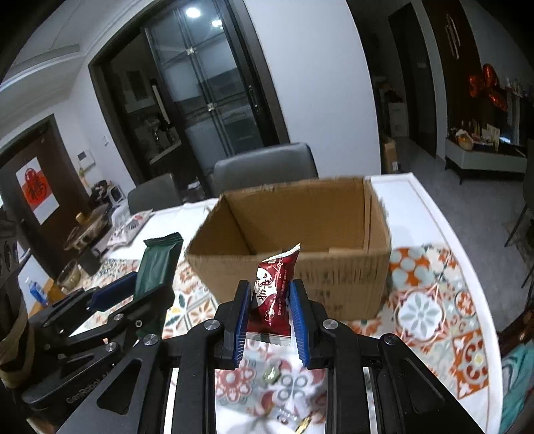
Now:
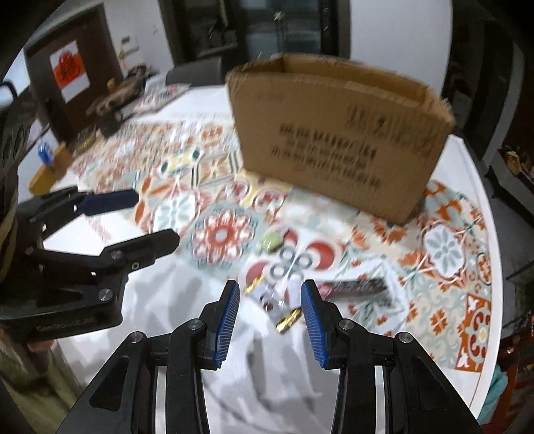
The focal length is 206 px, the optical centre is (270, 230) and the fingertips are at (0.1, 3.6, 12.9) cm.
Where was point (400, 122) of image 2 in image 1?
[342, 271]
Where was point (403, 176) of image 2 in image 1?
[359, 297]
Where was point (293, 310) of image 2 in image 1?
[304, 419]
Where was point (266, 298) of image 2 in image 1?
[281, 418]
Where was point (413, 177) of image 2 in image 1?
[368, 294]
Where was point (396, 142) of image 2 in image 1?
[343, 283]
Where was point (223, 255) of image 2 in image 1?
[238, 393]
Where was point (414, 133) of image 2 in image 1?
[357, 273]
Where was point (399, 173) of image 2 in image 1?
[355, 297]
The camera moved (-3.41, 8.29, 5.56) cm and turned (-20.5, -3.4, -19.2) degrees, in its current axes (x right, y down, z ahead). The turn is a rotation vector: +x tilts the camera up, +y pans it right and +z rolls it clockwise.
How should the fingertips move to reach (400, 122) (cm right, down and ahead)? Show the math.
In image 1: (342, 271)
Lens distortion: too large to triangulate
Depth ≈ 12.6 cm
Right of the camera ≈ 10.6 cm
Down from the camera ≈ -8.7 cm
From the fingertips = (right, down, depth) − fingertips = (10.6, -8.7, 12.6) − (0.1, 3.6, 12.9) = (10.5, -12.3, -0.3) cm
Between the fingers? no
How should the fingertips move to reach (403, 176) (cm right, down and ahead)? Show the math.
In image 1: (359, 297)
Lens distortion: too large to triangulate
Depth ≈ 16.4 cm
Right of the camera ≈ 12.9 cm
Down from the camera ≈ -5.2 cm
From the fingertips = (right, down, depth) − fingertips = (12.9, -5.2, 16.4) − (0.1, 3.6, 12.9) = (12.8, -8.8, 3.5) cm
Between the fingers? no
